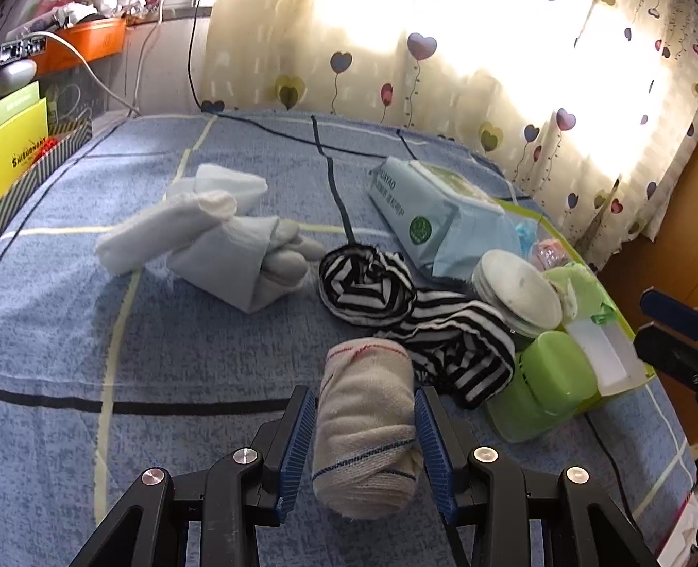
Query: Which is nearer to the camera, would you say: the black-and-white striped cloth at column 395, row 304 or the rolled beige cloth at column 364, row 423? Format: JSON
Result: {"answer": "rolled beige cloth"}
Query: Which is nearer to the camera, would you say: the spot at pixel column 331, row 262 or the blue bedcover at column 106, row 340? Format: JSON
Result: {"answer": "blue bedcover at column 106, row 340"}
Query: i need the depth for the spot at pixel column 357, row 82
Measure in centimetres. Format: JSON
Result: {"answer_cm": 51.8}
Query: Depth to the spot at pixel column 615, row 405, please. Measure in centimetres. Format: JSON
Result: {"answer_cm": 20.8}
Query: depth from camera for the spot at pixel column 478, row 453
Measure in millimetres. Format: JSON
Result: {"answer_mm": 71}
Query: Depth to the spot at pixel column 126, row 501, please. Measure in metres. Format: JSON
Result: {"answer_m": 0.049}
